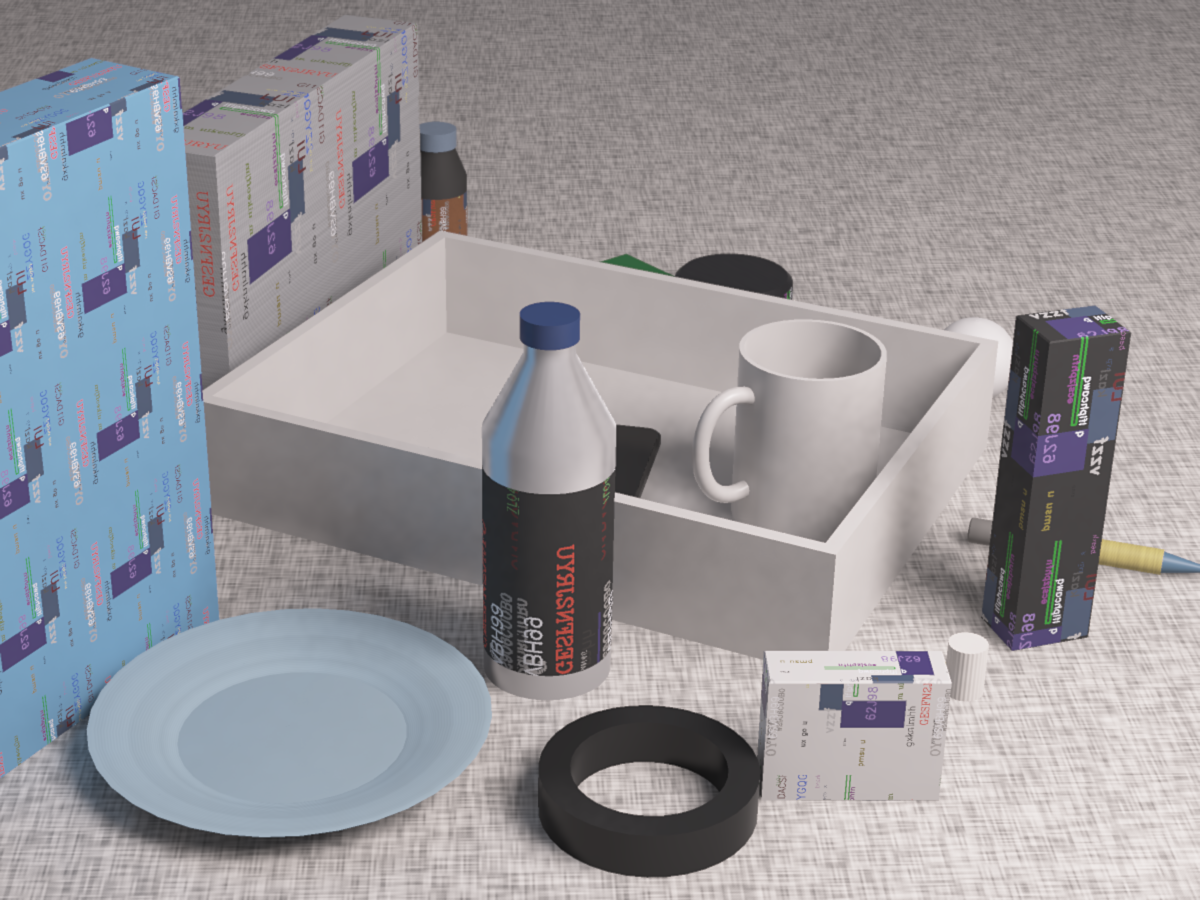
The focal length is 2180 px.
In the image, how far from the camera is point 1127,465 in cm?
138.7

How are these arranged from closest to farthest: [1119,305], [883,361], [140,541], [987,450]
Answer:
[140,541], [883,361], [987,450], [1119,305]

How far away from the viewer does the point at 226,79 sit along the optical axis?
80.80 inches

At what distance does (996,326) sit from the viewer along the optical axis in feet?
4.736

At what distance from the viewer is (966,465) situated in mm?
1364

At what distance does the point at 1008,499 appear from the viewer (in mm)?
1169

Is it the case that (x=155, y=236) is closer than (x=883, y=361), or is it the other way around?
(x=155, y=236)

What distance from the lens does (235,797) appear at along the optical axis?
3.456ft

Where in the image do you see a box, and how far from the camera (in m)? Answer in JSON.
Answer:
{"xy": [852, 725], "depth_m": 1.045}

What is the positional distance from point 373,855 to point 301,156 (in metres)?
0.533

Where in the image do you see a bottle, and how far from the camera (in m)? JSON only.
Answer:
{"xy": [548, 517], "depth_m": 1.089}

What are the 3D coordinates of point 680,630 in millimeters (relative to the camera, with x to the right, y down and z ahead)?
(44, 99, 1194)

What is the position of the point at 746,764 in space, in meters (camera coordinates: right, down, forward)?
(0.070, 0.151, 1.051)

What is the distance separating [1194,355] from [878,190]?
37.0cm

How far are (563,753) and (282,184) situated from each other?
48.0 cm

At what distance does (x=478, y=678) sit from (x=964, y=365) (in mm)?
394

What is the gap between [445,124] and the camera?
1.596 m

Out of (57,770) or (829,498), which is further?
(829,498)

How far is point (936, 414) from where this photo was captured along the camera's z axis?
4.191ft
